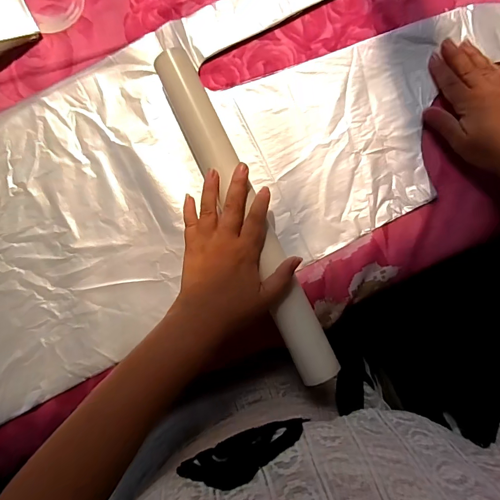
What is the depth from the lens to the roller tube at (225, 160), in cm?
35.8
